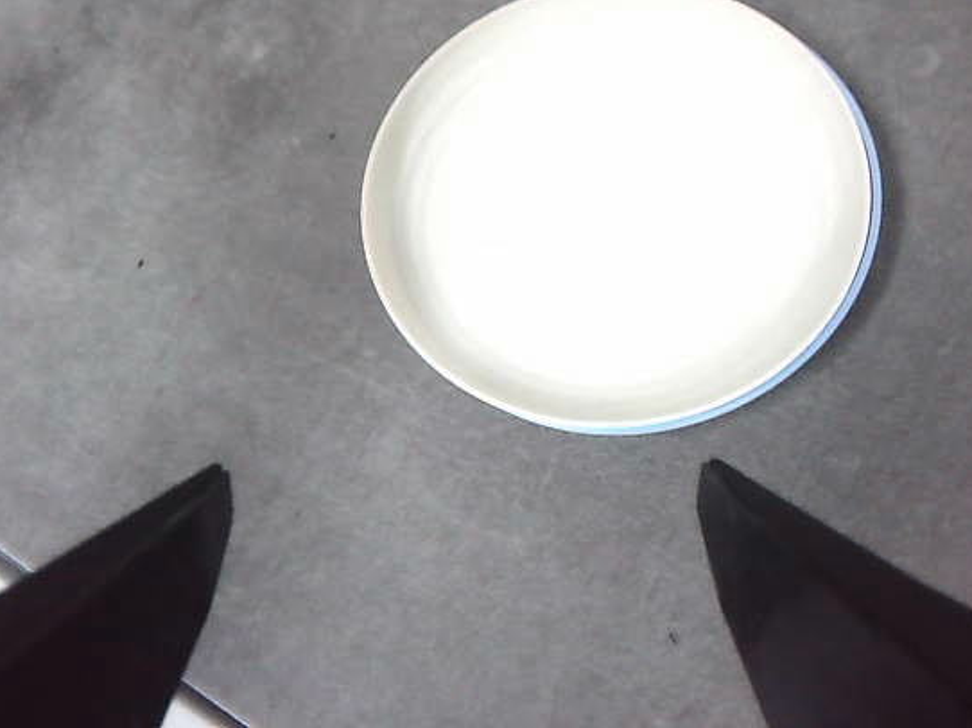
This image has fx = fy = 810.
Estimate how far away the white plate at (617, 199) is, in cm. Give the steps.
Actual span ≈ 21.7 cm
Opposite edges: (361, 207), (881, 207)
Apparent span = 881 − 361 = 520 px
Distance from the camera = focal length × actual span / apparent span = 810 × 21.7 / 520 = 33.8 cm
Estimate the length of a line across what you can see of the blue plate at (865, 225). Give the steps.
Actual span ≈ 21.7 cm
Opposite edges: (361, 207), (881, 207)
Apparent span = 881 − 361 = 520 px
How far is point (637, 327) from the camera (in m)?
0.336
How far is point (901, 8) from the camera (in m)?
0.357
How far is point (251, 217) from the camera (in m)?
0.415
